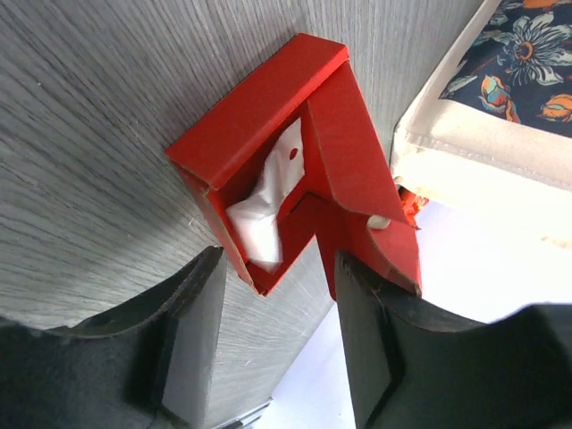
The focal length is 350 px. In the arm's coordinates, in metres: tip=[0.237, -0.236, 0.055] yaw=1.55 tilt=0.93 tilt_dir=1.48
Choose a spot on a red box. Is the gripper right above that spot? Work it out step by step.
Red box: at (307, 82)
Going straight down, the gripper lands at: (246, 238)
Error right in the image ≈ 0.041 m
Error up in the image ≈ 0.057 m
Image right, in the arm's axes = (cos(yaw), sin(yaw)) = (cos(1.55), sin(1.55)) = (0.021, 1.000)
Image up, in the arm's axes = (-sin(yaw), cos(yaw)) = (-1.000, 0.021)
Move = error right * image right + error up * image up = 0.041 * (0.021, 1.000) + 0.057 * (-1.000, 0.021) = (-0.056, 0.042) m
Goal = tip + move = (0.237, -0.236) + (-0.056, 0.042) = (0.181, -0.194) m
Length of the move = sqrt((-0.056)^2 + 0.042^2) = 0.070 m
Lined up (within 0.02 m)? 0.070 >= 0.02, so no
